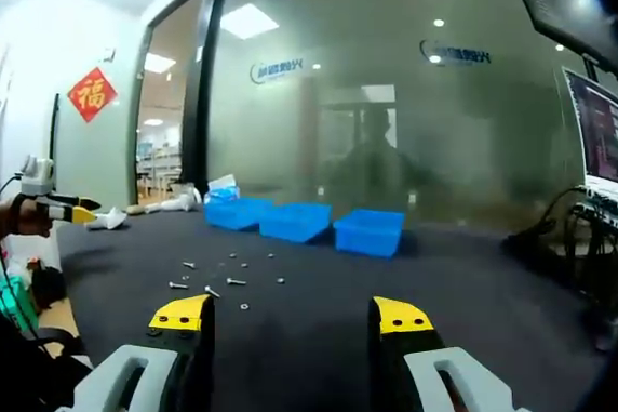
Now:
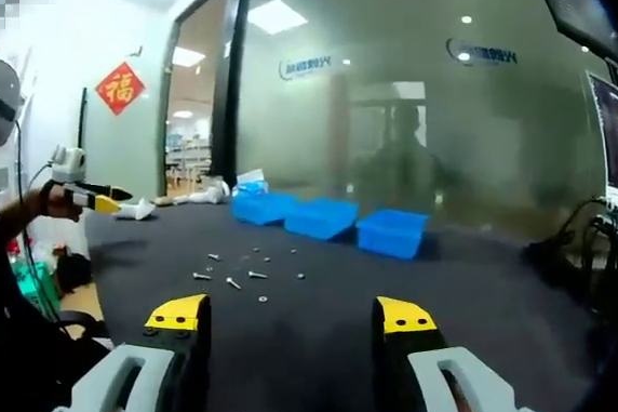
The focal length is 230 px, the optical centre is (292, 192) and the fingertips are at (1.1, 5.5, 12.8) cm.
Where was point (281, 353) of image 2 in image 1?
[271, 360]
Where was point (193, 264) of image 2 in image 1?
[169, 273]
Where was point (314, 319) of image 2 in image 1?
[301, 323]
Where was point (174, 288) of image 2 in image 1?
[151, 299]
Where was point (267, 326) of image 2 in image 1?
[252, 332]
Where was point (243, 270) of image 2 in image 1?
[221, 277]
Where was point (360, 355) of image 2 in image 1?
[356, 355]
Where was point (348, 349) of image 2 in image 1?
[340, 350]
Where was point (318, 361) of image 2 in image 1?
[310, 365]
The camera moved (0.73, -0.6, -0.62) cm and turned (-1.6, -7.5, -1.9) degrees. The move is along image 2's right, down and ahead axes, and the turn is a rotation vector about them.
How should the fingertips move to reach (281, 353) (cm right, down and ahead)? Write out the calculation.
In image 1: (271, 360)
Lens distortion: too large to triangulate
Depth ≈ 16.8 cm
Right of the camera ≈ -1.0 cm
Down from the camera ≈ 14.4 cm
Offset = (right, down, depth) - fingertips = (-1.0, 14.4, 16.8) - (1.1, 5.5, 12.8) = (-2.1, 8.9, 4.0) cm
Between the fingers? no
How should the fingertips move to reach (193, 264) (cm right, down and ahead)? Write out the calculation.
In image 1: (169, 273)
Lens distortion: too large to triangulate
Depth ≈ 32.9 cm
Right of the camera ≈ -15.7 cm
Down from the camera ≈ 11.5 cm
Offset = (right, down, depth) - fingertips = (-15.7, 11.5, 32.9) - (1.1, 5.5, 12.8) = (-16.8, 6.0, 20.1) cm
Between the fingers? no
